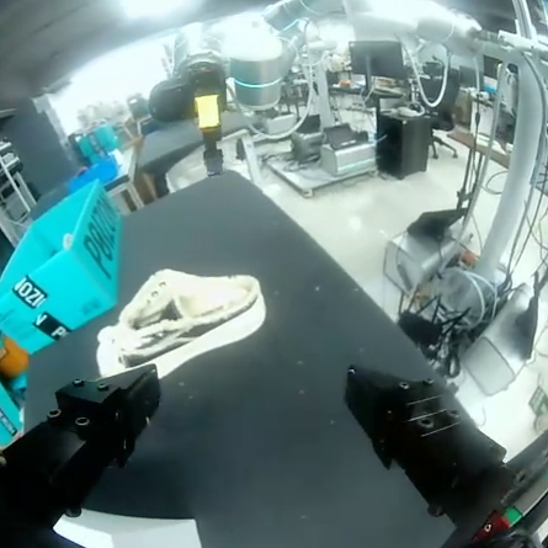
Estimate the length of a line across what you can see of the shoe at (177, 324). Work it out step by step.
True span ≈ 12.4 cm
Edge pixels: (153, 275), (193, 357)
Span in pixels = √((193 − 153)² + (357 − 275)²) = 91 px
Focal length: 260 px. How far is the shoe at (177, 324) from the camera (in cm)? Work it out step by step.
Depth = focal length × true span ÷ span in pixels = 260 × 12.4 ÷ 91 = 35.4 cm
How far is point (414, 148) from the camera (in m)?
1.668
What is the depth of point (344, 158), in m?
1.753
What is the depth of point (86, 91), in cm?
365.0
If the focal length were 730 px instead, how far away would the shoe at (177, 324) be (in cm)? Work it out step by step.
Depth = focal length × true span ÷ span in pixels = 730 × 12.4 ÷ 91 = 99.5 cm
